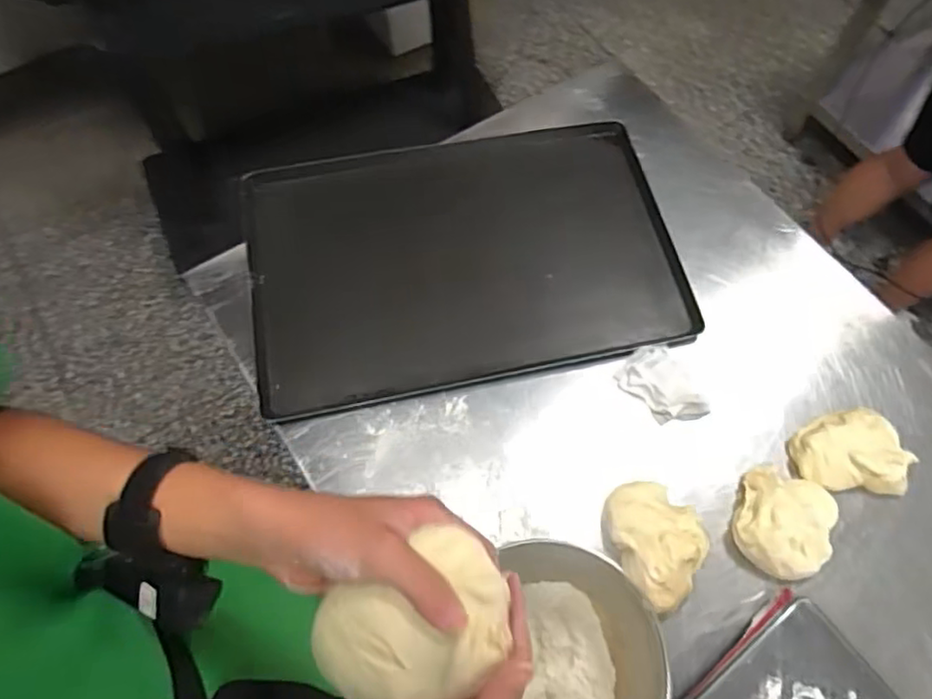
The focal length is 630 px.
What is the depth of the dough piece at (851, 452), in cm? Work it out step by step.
Opposite edges: (785, 451), (917, 460)
Physical size ≈ 16.9 cm
Apparent size = sqrt((917 - 785)^2 + (460 - 451)^2) = 132 px
Distance from the camera = focal length * physical size / apparent size = 630 * 16.9 / 132 = 80.7 cm
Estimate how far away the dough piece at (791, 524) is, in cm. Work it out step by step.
Opposite edges: (780, 470), (780, 582)
Physical size ≈ 13.5 cm
Apparent size = 582 - 470 = 112 px
Distance from the camera = focal length * physical size / apparent size = 630 * 13.5 / 112 = 75.9 cm
